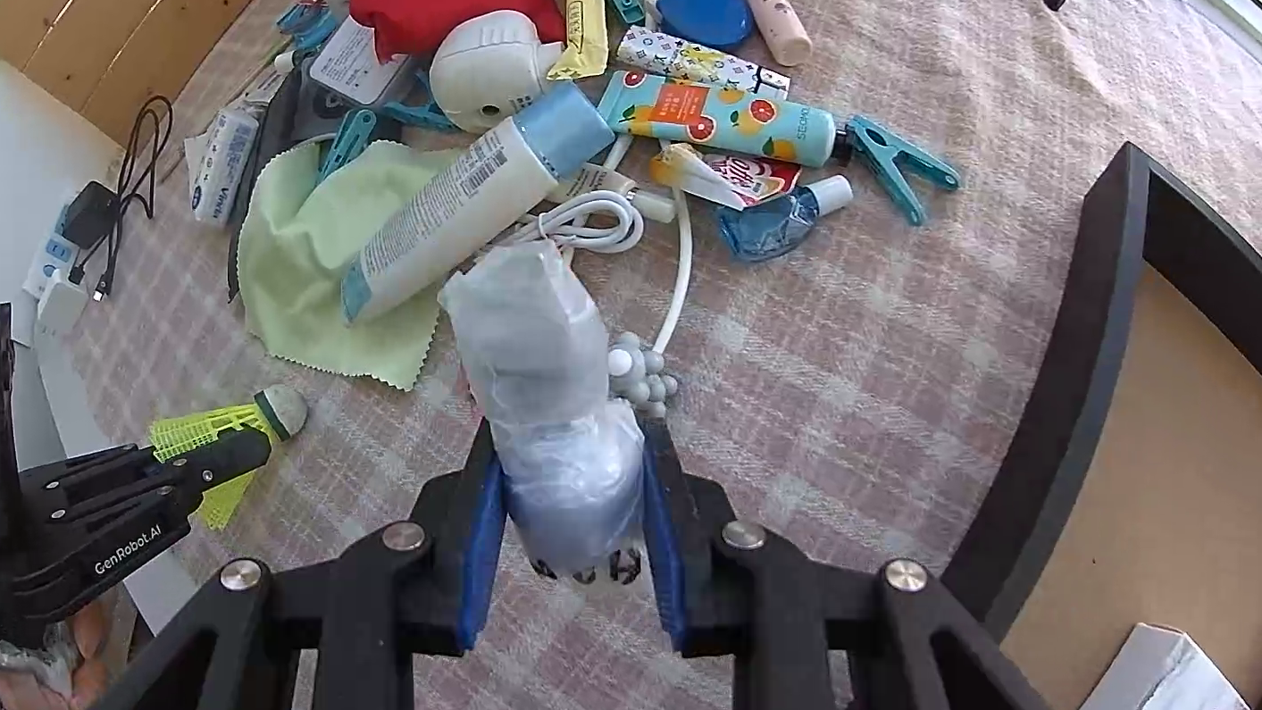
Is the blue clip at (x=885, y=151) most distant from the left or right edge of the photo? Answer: left
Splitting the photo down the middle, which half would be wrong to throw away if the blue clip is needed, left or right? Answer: right
